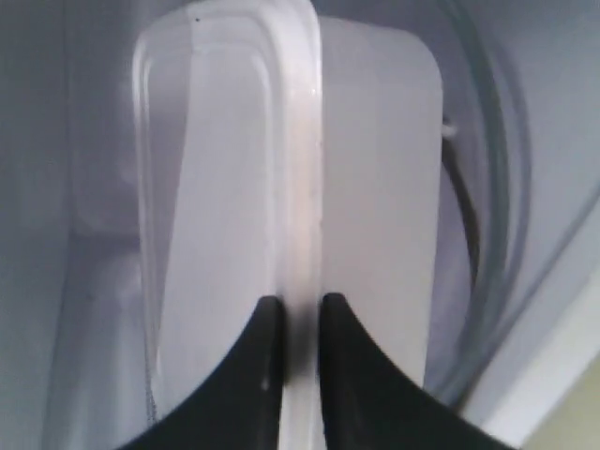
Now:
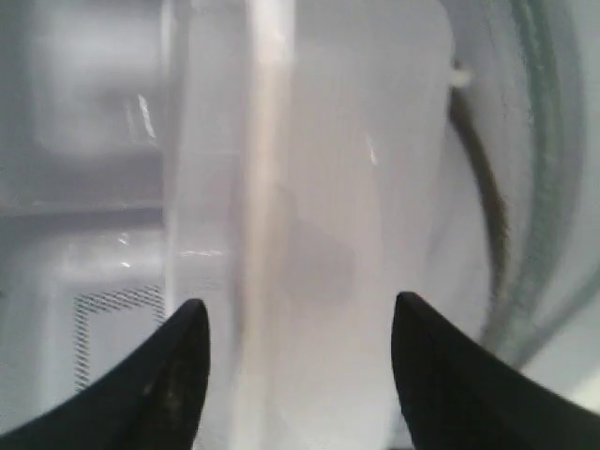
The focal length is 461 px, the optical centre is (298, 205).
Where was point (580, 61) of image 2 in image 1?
[528, 124]
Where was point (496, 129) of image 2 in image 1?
[475, 169]
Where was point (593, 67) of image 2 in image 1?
[536, 128]
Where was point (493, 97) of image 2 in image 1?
[473, 147]
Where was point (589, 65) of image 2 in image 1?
[533, 126]
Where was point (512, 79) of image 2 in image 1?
[485, 134]
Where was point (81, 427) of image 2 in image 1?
on the gripper
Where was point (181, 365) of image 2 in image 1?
on the gripper
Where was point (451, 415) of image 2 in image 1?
on the gripper
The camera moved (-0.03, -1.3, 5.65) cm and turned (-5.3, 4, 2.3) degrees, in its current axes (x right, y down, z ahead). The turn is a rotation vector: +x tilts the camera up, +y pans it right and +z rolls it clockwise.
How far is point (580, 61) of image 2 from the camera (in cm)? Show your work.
Match in image 1: (528, 124)
Lens distortion: small
Without the rotation = (528, 124) rotated by (5.3, -4, -2.3) degrees = (489, 74)
Shift in x = 489 − 580 = -91 px
Pixels from centre = 489 − 298 = 191 px
Depth = (focal length × move right − pixels from centre × move ahead) / shift = (461 × (-0.03) − 191 × 5.65) / (-91) = (-13.83 − 1079.15) / (-91) = -1092.98 / (-91) = 12.0 cm
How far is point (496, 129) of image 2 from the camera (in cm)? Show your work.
Match in image 1: (475, 169)
Lens distortion: small
Without the rotation = (475, 169) rotated by (5.3, -4, -2.3) degrees = (438, 121)
Shift in x = 438 − 496 = -58 px
Pixels from centre = 438 − 298 = 140 px
Depth = (focal length × move right − pixels from centre × move ahead) / shift = (461 × (-0.03) − 140 × 5.65) / (-58) = (-13.83 − 791) / (-58) = -804.83 / (-58) = 13.9 cm
